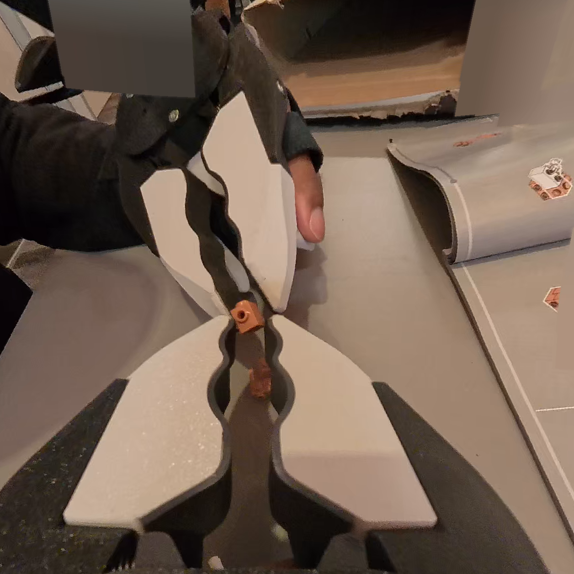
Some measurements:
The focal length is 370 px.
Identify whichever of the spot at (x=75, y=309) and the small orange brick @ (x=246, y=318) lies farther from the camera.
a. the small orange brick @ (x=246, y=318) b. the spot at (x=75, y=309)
b

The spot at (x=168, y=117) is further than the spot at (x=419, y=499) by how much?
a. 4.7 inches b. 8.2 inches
a

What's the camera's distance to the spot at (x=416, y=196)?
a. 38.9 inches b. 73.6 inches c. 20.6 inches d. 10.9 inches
d

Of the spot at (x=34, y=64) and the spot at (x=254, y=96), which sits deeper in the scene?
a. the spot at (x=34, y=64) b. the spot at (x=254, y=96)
a

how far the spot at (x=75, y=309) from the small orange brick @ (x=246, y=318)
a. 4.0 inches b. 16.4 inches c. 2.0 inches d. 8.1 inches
d

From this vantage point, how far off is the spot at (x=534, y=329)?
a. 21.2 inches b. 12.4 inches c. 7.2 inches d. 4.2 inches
c

